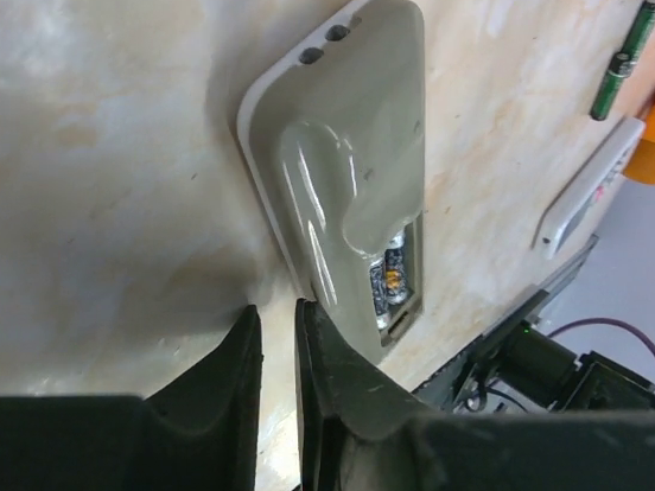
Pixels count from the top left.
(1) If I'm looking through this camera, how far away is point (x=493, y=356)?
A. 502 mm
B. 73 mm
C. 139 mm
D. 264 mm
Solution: A
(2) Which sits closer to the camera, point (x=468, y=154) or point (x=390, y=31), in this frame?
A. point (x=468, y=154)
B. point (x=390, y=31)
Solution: B
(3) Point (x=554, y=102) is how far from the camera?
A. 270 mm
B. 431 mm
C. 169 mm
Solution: A
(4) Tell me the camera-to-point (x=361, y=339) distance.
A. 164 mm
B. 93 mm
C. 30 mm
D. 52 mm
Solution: A
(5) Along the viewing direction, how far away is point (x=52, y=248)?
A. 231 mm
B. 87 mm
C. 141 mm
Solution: B
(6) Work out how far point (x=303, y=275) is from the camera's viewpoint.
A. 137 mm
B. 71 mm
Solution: A
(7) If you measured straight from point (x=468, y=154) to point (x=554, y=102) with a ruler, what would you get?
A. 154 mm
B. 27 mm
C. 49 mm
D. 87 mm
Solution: D
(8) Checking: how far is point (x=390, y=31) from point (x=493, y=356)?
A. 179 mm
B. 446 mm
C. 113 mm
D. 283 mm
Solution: B
